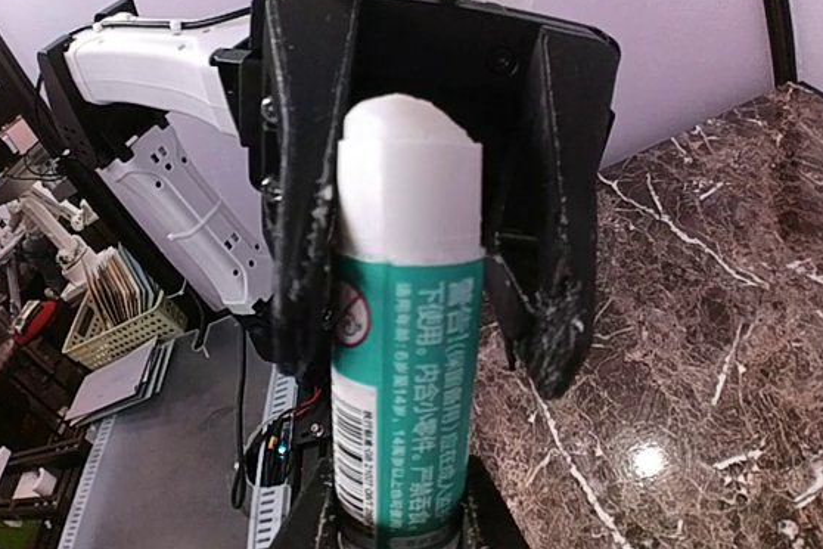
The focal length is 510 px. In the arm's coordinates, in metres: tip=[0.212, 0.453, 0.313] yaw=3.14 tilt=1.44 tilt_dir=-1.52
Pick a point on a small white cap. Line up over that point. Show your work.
Small white cap: at (407, 164)
Where the gripper would land: (398, 477)
Error right in the image ≈ 0.028 m
Error up in the image ≈ 0.008 m
Image right, in the arm's axes = (cos(yaw), sin(yaw)) = (cos(3.14), sin(3.14)) = (-1.000, 0.002)
Image up, in the arm's axes = (-sin(yaw), cos(yaw)) = (-0.002, -1.000)
Move = error right × image right + error up × image up = 0.028 × (-1.000, 0.002) + 0.008 × (-0.002, -1.000) = (-0.028, -0.008) m
Goal = tip + move = (0.212, 0.453) + (-0.028, -0.008) = (0.184, 0.445) m
Length of the move = √((-0.028)² + (-0.008)²) = 0.029 m
Lined up to begin with (within 0.02 m)? 0.029 ≥ 0.02, so no
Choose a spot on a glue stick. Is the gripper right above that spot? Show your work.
Glue stick: at (407, 263)
Where the gripper would land: (398, 477)
Error right in the image ≈ 0.024 m
Error up in the image ≈ 0.002 m
Image right, in the arm's axes = (cos(yaw), sin(yaw)) = (cos(3.14), sin(3.14)) = (-1.000, 0.002)
Image up, in the arm's axes = (-sin(yaw), cos(yaw)) = (-0.002, -1.000)
Move = error right × image right + error up × image up = 0.024 × (-1.000, 0.002) + 0.002 × (-0.002, -1.000) = (-0.024, -0.002) m
Goal = tip + move = (0.212, 0.453) + (-0.024, -0.002) = (0.188, 0.451) m
Length of the move = √((-0.024)² + (-0.002)²) = 0.024 m
Lined up (within 0.02 m)? 0.024 ≥ 0.02, so no
